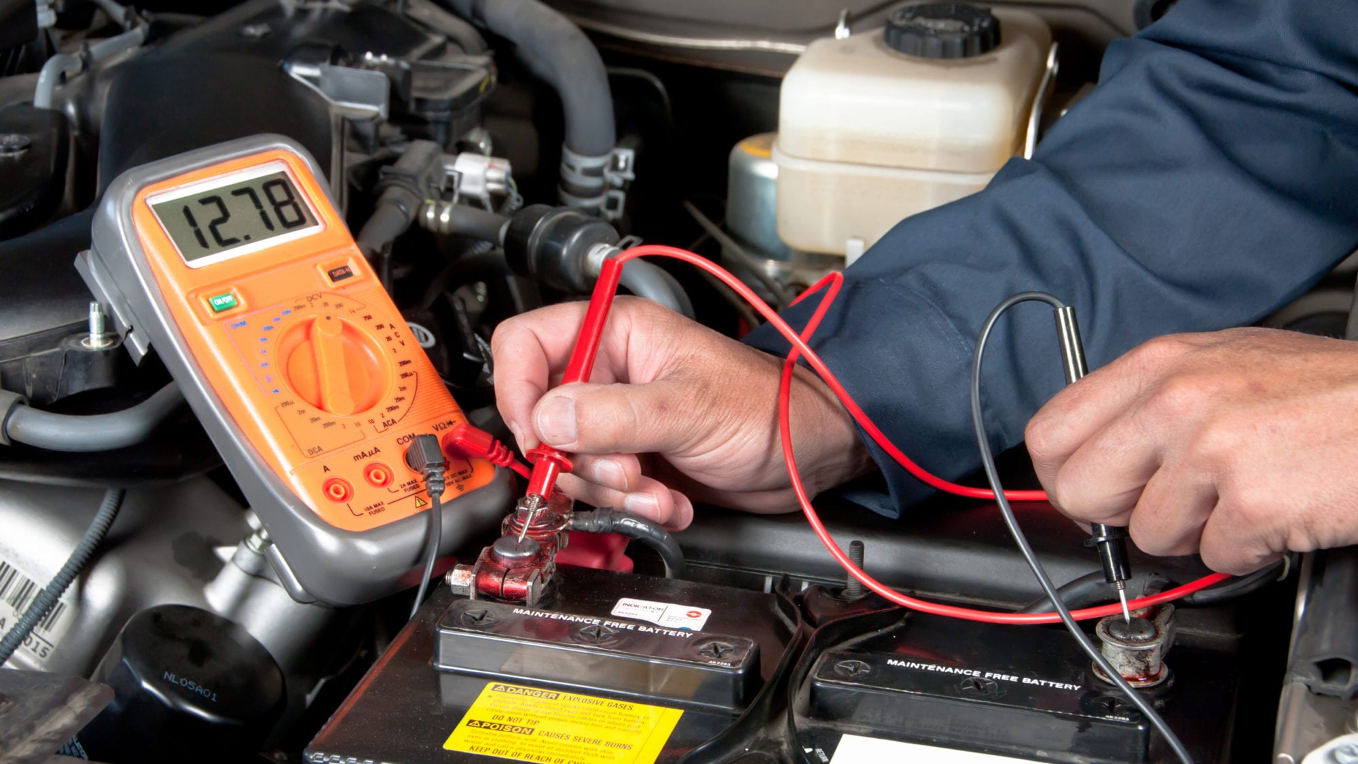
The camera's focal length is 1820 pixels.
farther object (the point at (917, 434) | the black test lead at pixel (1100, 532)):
point at (917, 434)
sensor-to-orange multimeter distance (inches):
26.8
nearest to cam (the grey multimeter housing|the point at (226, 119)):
grey multimeter housing
